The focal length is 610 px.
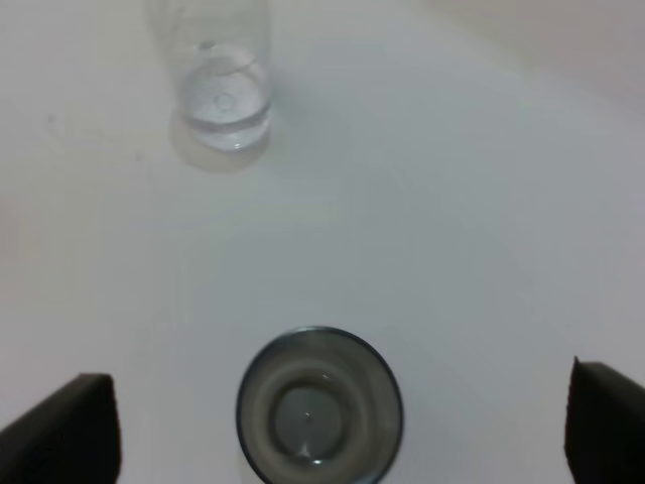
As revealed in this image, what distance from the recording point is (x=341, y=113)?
0.395 meters

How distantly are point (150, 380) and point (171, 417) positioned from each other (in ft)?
0.077

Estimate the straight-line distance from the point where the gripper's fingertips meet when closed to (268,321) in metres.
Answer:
0.231

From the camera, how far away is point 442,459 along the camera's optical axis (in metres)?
0.332

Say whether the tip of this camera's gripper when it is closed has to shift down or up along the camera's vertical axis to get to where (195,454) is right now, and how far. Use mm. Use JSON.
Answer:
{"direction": "down", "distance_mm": 79}

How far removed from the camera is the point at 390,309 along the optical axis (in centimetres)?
35.6

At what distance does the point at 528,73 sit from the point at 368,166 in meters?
0.134

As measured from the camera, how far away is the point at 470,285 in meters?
0.365

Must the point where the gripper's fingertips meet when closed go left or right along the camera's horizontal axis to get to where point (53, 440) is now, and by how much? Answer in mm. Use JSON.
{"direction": "left", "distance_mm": 47}

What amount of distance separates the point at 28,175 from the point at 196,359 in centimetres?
15.0

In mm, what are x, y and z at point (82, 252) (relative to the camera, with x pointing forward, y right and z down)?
(352, -137, 3)

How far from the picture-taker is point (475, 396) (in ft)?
1.129

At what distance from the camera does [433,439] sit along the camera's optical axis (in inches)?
13.18

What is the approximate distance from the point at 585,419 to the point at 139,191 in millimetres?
307

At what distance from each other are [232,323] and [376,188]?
12.2cm

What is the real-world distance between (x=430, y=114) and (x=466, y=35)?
0.069 metres

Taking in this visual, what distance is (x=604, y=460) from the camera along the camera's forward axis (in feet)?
0.335

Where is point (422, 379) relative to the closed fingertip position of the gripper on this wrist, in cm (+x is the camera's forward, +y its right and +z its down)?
(22.5, 5.3, 4.5)

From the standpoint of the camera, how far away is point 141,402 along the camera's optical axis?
33.1cm

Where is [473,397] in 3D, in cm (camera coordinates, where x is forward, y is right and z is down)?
(34.4, 8.6, 8.5)

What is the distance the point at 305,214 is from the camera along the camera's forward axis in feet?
1.215

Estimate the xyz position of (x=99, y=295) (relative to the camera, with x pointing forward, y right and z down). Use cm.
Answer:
(34.6, -12.5, 2.8)
